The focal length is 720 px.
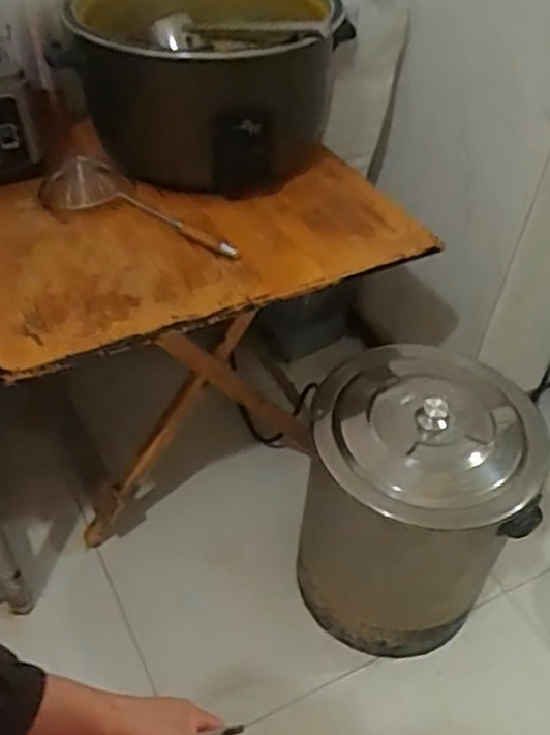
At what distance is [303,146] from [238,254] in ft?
0.79

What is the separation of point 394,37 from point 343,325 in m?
0.74

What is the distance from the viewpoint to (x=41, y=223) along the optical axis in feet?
4.15

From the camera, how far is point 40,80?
139.8cm

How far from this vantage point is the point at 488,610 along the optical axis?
1550mm

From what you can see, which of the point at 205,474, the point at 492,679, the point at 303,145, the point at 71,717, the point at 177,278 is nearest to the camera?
the point at 71,717

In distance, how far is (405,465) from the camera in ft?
3.91

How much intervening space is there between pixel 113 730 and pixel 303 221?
3.354ft

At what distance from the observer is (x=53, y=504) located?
159.0 cm

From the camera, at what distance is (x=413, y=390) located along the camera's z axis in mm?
1323

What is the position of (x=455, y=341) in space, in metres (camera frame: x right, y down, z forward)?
(0.440, -0.063, 1.773)

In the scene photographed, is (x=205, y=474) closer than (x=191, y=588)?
No

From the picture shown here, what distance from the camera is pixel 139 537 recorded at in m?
1.62

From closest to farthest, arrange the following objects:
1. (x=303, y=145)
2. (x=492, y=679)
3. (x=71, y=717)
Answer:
1. (x=71, y=717)
2. (x=303, y=145)
3. (x=492, y=679)

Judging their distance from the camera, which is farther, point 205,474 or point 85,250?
point 205,474

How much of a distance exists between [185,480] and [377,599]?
0.56 metres

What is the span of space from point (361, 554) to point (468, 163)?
854 mm

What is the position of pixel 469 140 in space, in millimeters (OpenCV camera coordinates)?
(408, -472, 1545)

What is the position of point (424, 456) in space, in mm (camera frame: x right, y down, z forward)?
(249, 148, 1201)

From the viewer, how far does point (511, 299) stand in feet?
5.58

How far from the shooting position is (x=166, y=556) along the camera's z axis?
5.282 ft

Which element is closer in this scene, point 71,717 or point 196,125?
point 71,717

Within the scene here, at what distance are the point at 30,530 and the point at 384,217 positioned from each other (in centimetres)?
100.2
